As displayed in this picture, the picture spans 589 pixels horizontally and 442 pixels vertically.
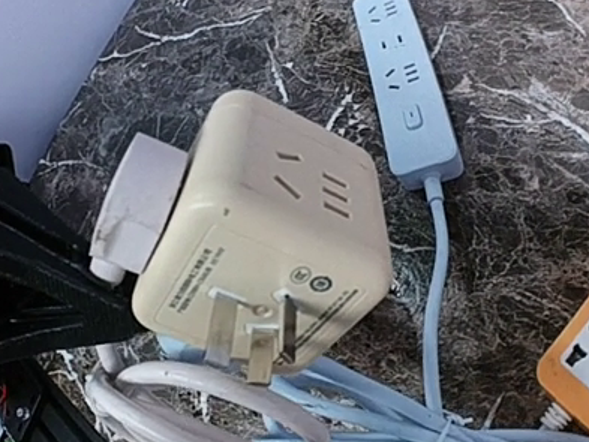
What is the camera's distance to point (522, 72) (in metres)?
0.320

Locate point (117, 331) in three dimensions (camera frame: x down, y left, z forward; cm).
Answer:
(3.5, 5.5, 15.2)

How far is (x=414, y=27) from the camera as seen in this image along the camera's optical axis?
0.348 metres

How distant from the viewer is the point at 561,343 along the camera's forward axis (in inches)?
8.63

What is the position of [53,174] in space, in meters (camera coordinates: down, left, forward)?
(-0.062, 0.298, 0.588)

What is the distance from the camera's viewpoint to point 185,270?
0.129 m

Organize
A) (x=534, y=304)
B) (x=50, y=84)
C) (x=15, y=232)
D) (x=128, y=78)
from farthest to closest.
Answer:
(x=50, y=84)
(x=128, y=78)
(x=534, y=304)
(x=15, y=232)

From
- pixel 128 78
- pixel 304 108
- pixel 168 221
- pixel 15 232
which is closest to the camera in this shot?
pixel 168 221

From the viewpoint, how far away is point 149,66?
561 mm

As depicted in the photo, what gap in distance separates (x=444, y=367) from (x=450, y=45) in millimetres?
229

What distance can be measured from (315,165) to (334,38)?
0.317m

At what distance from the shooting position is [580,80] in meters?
0.295

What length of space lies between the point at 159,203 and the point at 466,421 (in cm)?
21.4

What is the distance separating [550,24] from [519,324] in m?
0.211

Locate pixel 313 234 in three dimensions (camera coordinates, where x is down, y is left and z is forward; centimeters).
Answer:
(0.3, -0.5, 12.4)

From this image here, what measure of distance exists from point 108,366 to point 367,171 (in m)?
0.103

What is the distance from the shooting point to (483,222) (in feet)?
0.975

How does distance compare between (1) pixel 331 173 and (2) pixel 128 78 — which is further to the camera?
(2) pixel 128 78

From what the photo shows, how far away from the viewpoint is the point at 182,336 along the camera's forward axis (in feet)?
0.470

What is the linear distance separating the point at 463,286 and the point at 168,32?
0.458 m

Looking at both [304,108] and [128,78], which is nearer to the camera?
[304,108]

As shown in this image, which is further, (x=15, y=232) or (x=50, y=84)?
(x=50, y=84)

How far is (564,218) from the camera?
0.271 metres
